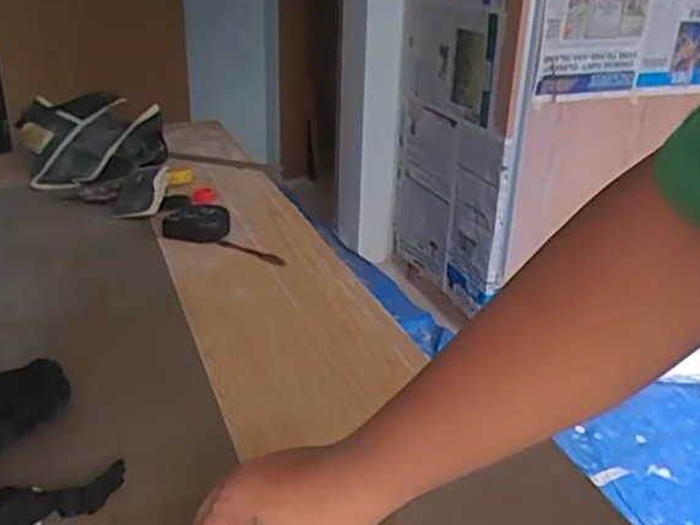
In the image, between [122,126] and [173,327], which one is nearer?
[173,327]

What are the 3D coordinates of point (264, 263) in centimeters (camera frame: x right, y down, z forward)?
(-12.3, 0.1, 98.9)

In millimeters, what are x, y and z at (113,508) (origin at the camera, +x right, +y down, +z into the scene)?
(-194, 202, 569)

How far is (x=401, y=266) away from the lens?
230.7 cm

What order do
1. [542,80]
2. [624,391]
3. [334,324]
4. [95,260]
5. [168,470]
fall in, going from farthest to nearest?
[542,80] → [95,260] → [334,324] → [168,470] → [624,391]

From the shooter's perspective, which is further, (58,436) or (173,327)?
(173,327)

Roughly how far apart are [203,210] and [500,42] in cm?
93.5

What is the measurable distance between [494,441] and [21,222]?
976mm

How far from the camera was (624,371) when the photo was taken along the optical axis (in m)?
0.37

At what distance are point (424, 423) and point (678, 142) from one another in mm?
192

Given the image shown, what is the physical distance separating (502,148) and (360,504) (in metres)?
1.46

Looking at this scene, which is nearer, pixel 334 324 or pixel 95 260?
pixel 334 324

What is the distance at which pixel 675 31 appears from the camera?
1.79m

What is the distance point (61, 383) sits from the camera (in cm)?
66.5

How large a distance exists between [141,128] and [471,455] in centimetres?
108.9

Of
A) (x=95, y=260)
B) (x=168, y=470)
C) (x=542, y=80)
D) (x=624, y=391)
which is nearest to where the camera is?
(x=624, y=391)

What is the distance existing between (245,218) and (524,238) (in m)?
0.97

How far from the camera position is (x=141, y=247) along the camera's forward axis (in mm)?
1034

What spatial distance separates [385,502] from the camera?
39.4cm

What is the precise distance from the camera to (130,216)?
1119mm

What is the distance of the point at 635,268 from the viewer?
0.35 metres

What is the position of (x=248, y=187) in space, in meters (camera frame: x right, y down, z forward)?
(-0.187, -0.137, 1.264)

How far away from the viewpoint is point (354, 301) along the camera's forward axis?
35.10 inches
